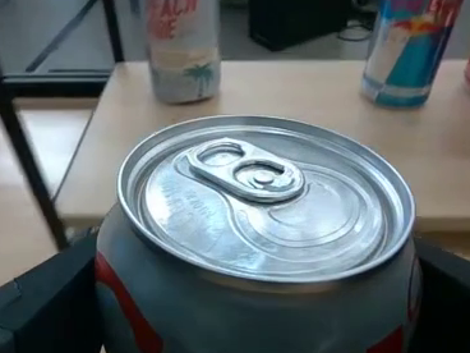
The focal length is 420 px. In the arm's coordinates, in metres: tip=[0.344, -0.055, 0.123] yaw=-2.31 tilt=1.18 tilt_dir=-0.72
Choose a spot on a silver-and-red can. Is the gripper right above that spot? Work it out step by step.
Silver-and-red can: at (258, 257)
Spot straight below the gripper: (255, 248)
Gap right in the picture ≈ -0.002 m
Gap up in the picture ≈ -0.029 m
Picture right, in the arm's axes = (cos(yaw), sin(yaw)) = (cos(-2.31), sin(-2.31)) = (-0.674, -0.739)
Picture up, in the arm's axes = (-sin(yaw), cos(yaw)) = (0.739, -0.674)
Move = gap right * picture right + gap up * picture up = -0.002 * (-0.674, -0.739) + (-0.029) * (0.739, -0.674) = (-0.020, 0.021) m
New position = tip + move = (0.344, -0.055) + (-0.020, 0.021) = (0.324, -0.034) m
Distance to move = sqrt((-0.020)^2 + 0.021^2) = 0.029 m
Lined up (within 0.02 m)? 0.029 >= 0.02, so no
